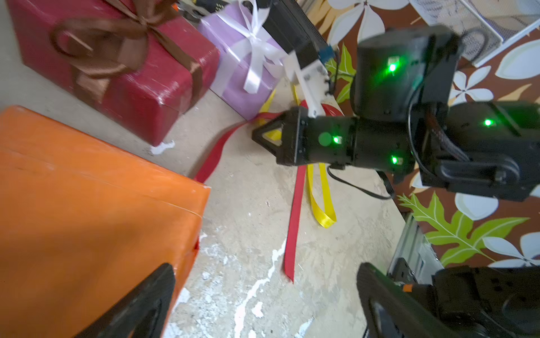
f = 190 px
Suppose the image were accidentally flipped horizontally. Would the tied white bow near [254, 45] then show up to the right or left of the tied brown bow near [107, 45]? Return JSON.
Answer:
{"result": "left"}
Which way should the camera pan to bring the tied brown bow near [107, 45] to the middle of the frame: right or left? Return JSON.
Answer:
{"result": "left"}
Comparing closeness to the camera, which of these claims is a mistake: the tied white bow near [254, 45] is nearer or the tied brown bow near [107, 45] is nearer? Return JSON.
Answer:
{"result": "the tied white bow is nearer"}
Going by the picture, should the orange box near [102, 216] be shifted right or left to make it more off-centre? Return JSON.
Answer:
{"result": "left"}
